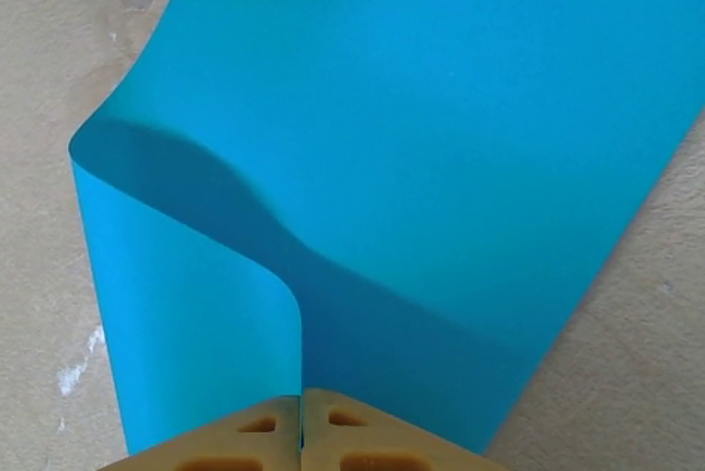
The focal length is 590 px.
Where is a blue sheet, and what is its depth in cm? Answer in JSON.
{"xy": [361, 182], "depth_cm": 10.4}
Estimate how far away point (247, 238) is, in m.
0.112
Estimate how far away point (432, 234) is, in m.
0.098
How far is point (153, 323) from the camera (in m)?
0.114
